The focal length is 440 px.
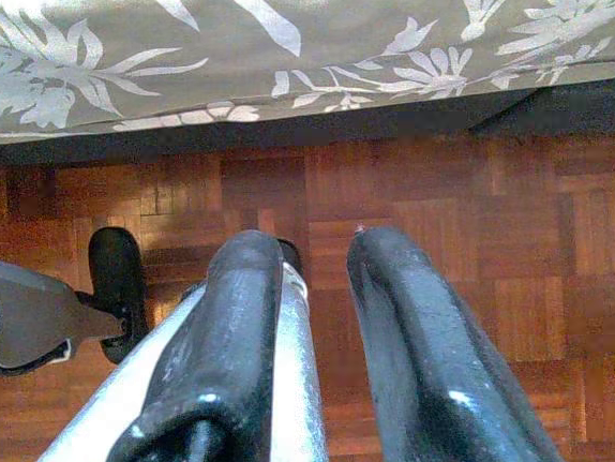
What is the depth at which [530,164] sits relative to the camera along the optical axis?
0.704 meters

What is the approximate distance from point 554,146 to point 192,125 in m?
0.584

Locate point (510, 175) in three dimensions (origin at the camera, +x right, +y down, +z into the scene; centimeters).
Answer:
(33.0, -9.1, 70.3)

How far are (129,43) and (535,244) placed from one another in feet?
2.206

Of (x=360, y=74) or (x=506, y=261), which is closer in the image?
(x=360, y=74)

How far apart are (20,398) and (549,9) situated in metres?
0.864

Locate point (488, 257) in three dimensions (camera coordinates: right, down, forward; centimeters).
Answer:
(29.5, 4.3, 71.0)

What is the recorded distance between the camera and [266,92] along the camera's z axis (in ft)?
1.265

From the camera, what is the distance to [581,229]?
28.16 inches

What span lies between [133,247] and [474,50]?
545 millimetres

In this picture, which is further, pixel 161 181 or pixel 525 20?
pixel 161 181

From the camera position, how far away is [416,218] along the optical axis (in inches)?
27.48

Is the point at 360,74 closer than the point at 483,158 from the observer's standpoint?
Yes

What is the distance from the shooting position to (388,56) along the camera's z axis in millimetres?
345

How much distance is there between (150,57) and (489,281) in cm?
61.7

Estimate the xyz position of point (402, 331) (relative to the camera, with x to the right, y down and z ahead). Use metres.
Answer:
(0.014, 0.015, 0.066)

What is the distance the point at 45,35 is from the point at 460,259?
2.069 feet

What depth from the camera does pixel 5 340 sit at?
1.110 feet

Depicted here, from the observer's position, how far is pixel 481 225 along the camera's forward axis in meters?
0.706

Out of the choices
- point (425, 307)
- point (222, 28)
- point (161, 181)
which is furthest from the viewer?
point (161, 181)

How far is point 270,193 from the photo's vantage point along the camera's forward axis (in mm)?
680

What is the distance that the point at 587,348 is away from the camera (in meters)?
0.724

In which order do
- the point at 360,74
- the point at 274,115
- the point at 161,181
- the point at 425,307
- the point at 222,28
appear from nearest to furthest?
the point at 425,307 → the point at 222,28 → the point at 360,74 → the point at 274,115 → the point at 161,181
